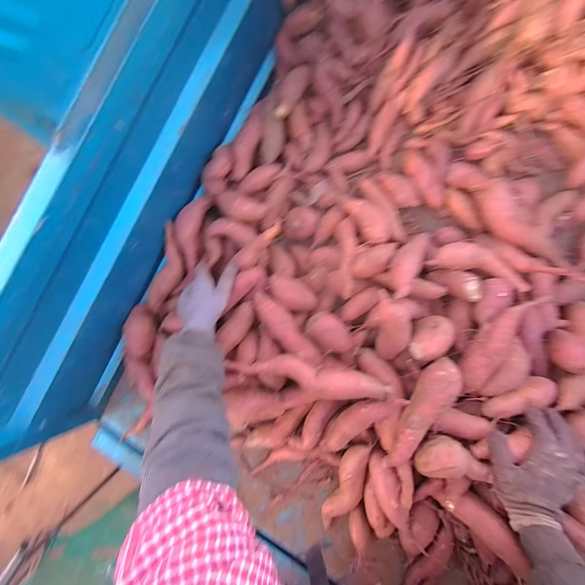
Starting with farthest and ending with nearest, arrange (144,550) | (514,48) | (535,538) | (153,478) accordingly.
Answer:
(514,48) > (535,538) > (153,478) > (144,550)

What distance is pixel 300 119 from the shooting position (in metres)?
0.581

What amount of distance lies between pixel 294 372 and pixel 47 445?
1.561 meters

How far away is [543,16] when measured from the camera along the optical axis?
16.91 inches

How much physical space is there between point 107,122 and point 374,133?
46.5cm

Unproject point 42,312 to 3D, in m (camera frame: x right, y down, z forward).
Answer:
(-0.376, 0.030, 0.413)

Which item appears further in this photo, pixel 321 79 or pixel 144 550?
pixel 321 79

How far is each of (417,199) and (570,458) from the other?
0.454m

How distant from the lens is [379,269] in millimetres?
470

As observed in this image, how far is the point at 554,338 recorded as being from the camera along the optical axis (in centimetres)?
45.9

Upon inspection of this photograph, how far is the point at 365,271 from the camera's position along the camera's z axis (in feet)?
1.533

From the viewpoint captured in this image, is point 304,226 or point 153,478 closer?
point 153,478

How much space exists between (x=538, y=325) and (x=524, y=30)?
48.7 cm

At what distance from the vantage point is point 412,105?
0.518m

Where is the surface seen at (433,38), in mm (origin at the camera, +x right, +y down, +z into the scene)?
(261, -469, 505)

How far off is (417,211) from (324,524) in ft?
2.096

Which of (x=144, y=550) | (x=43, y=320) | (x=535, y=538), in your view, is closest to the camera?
(x=144, y=550)

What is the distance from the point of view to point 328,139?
0.565 m

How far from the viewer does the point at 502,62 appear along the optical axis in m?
0.497

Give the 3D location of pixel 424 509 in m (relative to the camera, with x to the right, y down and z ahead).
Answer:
(0.225, 0.371, 0.467)

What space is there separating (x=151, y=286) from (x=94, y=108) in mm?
326

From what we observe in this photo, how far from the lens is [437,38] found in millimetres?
503

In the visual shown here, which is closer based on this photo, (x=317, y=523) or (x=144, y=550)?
(x=144, y=550)
